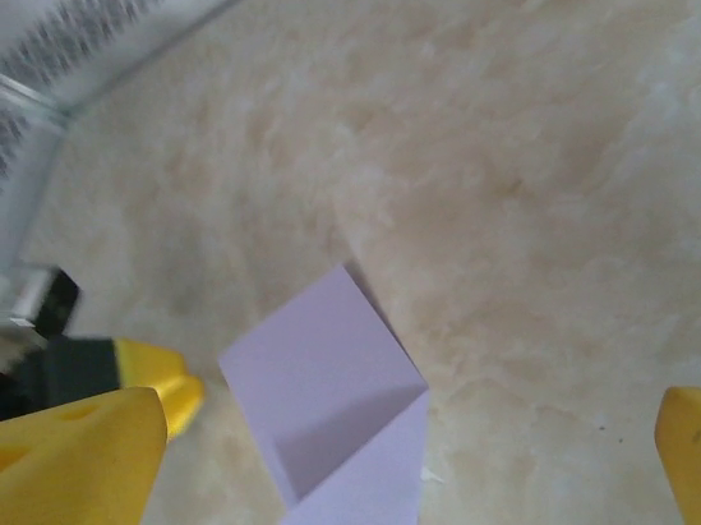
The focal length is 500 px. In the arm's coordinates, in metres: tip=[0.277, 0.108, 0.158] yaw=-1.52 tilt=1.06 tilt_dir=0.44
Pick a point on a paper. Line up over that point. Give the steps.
Paper: at (330, 394)
Spot straight below the gripper: (616, 451)
Gap right in the picture: about -0.156 m
Gap up in the picture: about 0.037 m
Picture right, in the arm's axes = (cos(yaw), sin(yaw)) = (cos(-1.52), sin(-1.52)) = (0.051, -0.999)
Picture up, in the arm's axes = (-sin(yaw), cos(yaw)) = (0.999, 0.051)
Move = gap right * picture right + gap up * picture up = -0.156 * (0.051, -0.999) + 0.037 * (0.999, 0.051) = (0.029, 0.158) m
Target = tip + move = (0.277, 0.108) + (0.029, 0.158) = (0.306, 0.266) m
Distance to move = sqrt(0.029^2 + 0.158^2) = 0.161 m
Lined up to begin with (within 0.02 m)? 0.161 >= 0.02, so no
